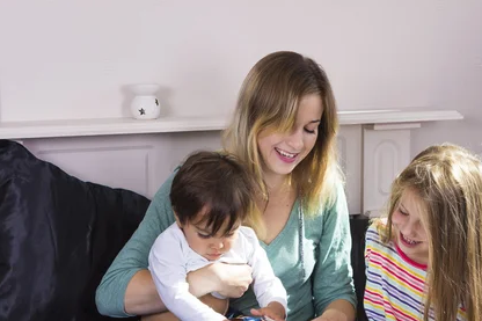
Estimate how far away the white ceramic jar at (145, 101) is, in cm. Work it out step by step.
Edges: (145, 84), (145, 119)
True size ≈ 8.9 cm
Size in the image = 119 - 84 = 35 px
Focal length ≈ 830 px
Depth = focal length * true size / size in the image = 830 * 8.9 / 35 = 211.1 cm
